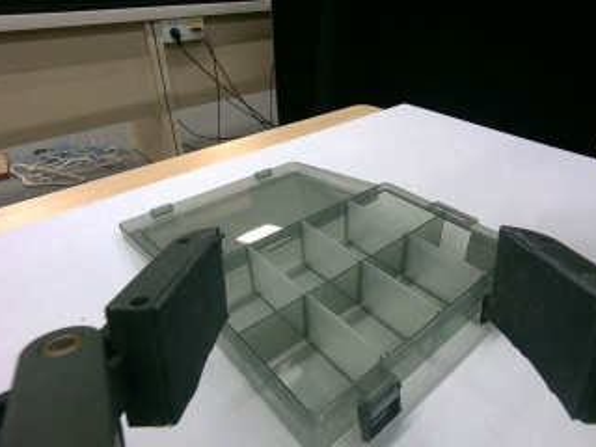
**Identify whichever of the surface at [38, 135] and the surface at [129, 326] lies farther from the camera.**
the surface at [38, 135]

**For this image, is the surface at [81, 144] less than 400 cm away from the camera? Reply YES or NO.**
YES

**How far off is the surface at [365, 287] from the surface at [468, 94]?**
104.4 cm

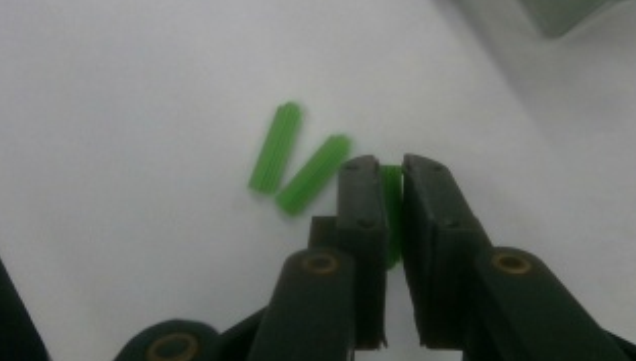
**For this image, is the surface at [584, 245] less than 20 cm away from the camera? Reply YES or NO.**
YES

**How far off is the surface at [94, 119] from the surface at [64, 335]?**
5.9 cm

